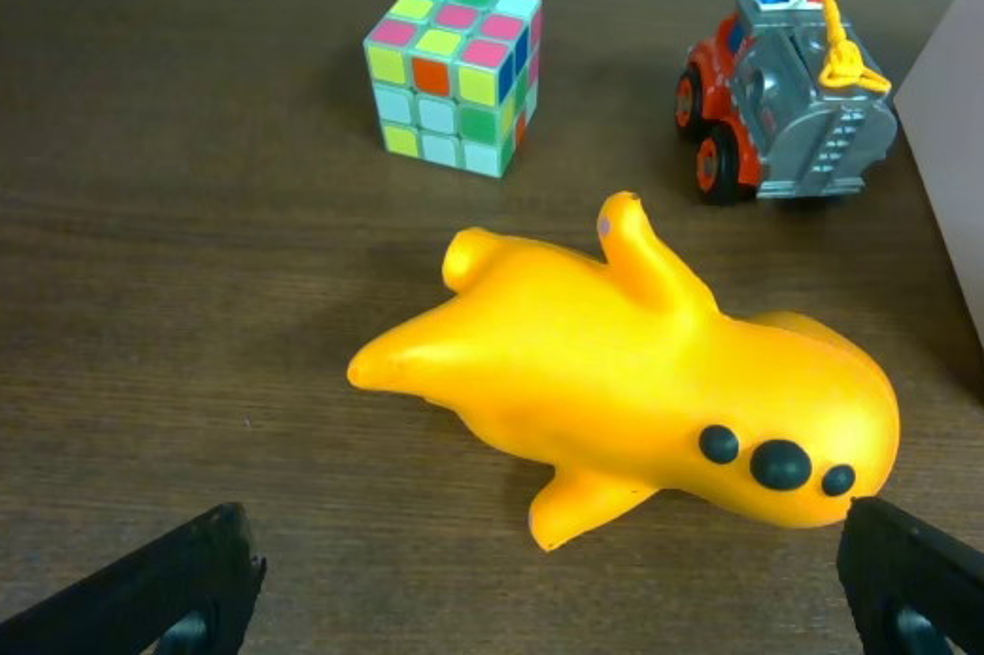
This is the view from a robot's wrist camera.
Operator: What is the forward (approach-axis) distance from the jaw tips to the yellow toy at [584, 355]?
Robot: Approx. 6.5 centimeters.
